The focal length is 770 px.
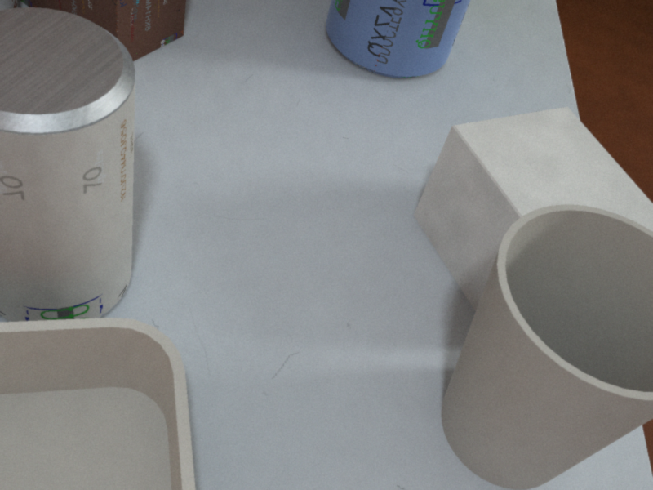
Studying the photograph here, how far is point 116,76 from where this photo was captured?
0.264 m

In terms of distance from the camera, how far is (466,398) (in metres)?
0.309

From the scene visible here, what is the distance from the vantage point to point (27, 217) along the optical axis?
275 millimetres

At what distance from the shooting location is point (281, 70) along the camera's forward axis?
19.04 inches

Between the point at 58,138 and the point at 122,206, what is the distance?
5.6cm

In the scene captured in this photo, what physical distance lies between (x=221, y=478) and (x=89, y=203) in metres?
0.120

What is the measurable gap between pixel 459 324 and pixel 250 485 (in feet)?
0.439

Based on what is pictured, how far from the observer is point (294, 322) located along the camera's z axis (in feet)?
1.192

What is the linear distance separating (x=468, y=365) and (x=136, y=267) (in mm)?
163

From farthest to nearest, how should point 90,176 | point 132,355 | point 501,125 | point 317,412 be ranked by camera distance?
point 501,125
point 317,412
point 132,355
point 90,176

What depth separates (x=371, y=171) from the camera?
1.446 feet

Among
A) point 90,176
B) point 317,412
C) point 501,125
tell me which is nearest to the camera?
point 90,176

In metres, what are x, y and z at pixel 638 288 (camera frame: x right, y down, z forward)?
(0.125, 0.017, 0.309)

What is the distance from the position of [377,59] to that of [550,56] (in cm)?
14.9

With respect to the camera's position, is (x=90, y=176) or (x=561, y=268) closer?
(x=90, y=176)

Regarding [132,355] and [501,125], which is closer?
[132,355]

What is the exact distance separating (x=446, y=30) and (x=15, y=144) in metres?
0.306

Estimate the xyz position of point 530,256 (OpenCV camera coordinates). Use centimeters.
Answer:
(8.2, 0.4, 31.0)

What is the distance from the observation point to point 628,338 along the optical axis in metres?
0.317

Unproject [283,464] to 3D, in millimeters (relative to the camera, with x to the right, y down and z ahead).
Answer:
(-18, 90, 317)

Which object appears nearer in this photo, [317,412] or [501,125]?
[317,412]

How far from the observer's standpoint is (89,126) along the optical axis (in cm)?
25.4

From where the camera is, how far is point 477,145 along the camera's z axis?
36.8 cm
